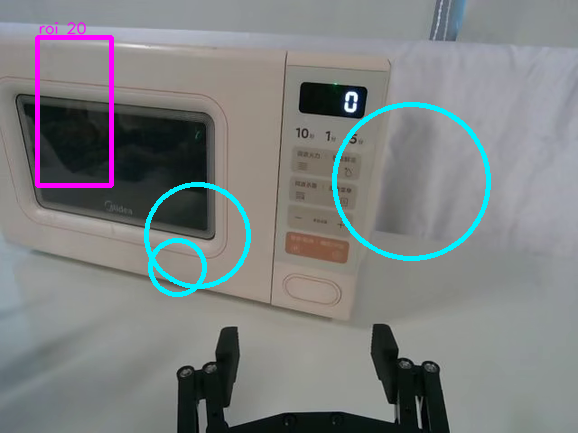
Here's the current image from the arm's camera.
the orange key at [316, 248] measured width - 0.021 meters.
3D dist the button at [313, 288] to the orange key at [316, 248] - 0.044 meters.
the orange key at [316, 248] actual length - 0.058 meters.
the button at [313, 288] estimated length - 0.058 meters.
